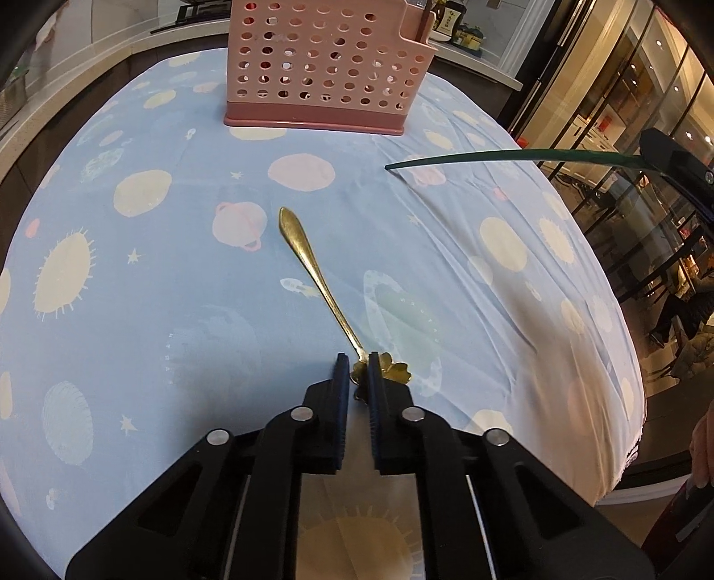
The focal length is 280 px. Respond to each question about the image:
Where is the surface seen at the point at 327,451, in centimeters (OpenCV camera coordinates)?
(-0.8, 4.4, 6.5)

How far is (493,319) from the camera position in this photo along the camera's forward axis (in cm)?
16.2

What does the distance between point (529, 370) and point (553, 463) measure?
7.1 cm

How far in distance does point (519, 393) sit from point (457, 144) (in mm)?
275

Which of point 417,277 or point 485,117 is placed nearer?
point 417,277

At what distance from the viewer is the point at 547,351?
0.531 ft

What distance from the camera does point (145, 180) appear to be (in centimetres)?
14.8

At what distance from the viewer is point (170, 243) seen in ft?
0.43

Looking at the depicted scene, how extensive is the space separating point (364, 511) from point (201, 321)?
11.8 centimetres

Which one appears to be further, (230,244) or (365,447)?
(230,244)

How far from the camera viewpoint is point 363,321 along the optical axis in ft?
0.46

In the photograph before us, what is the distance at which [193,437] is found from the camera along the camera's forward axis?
9.2 centimetres

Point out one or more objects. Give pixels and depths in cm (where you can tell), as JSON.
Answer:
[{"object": "blue patterned tablecloth", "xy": [179, 277], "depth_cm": 12.5}, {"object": "chopstick", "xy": [491, 157]}, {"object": "gold spoon", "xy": [313, 263], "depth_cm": 14.9}]

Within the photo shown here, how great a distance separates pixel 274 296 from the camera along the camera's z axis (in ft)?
0.44

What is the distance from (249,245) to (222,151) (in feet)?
0.34

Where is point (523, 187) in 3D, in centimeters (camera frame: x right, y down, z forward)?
(20.6, -12.7, 27.8)

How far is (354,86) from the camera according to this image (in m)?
0.20

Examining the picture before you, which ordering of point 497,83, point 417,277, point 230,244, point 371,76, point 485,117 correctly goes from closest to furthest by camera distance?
1. point 230,244
2. point 417,277
3. point 371,76
4. point 485,117
5. point 497,83
